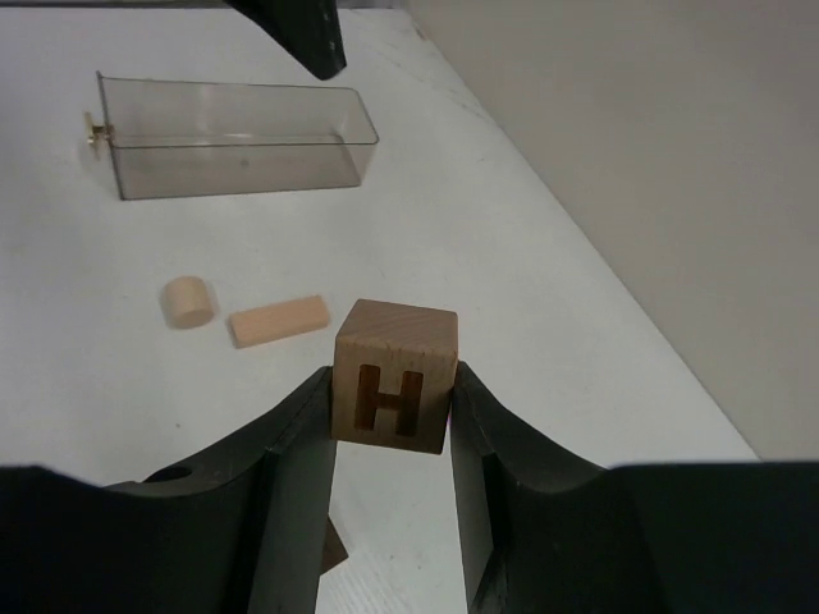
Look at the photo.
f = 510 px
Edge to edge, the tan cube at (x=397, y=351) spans 3.0 cm.
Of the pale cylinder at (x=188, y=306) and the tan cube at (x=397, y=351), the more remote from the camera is the pale cylinder.
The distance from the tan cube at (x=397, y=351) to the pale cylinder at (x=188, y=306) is 28.8 cm.
